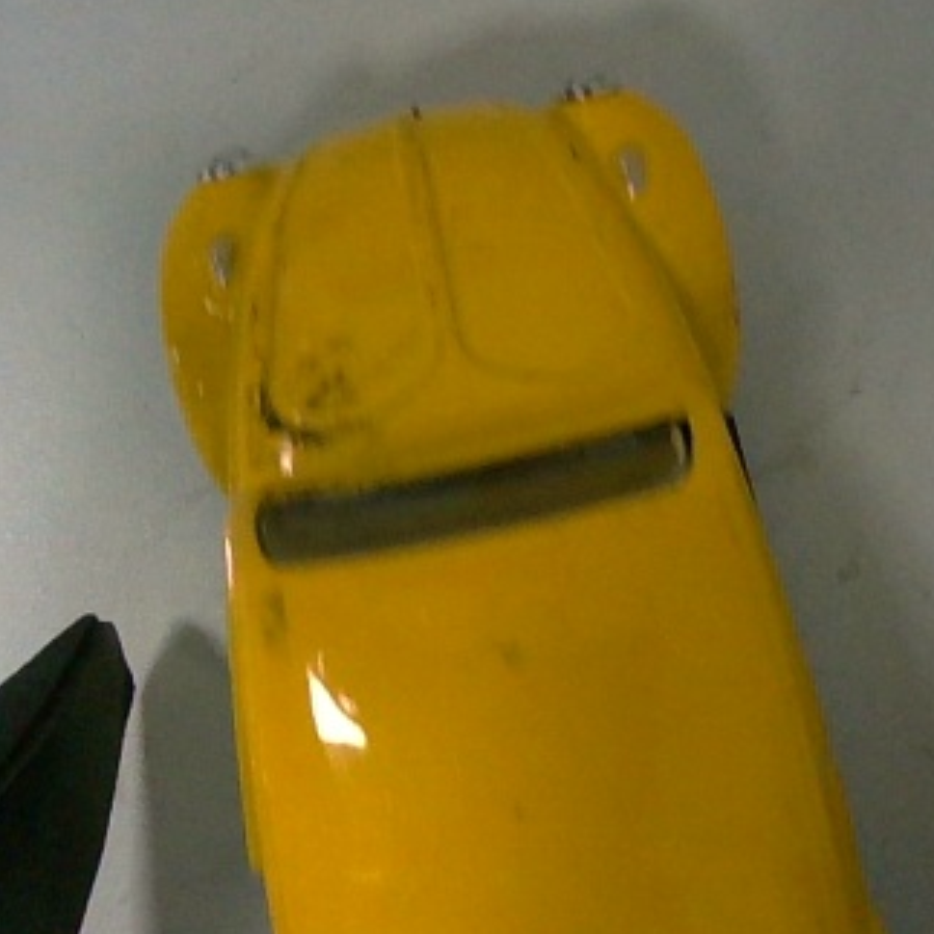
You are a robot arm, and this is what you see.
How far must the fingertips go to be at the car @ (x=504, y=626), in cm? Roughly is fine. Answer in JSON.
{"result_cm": 2}
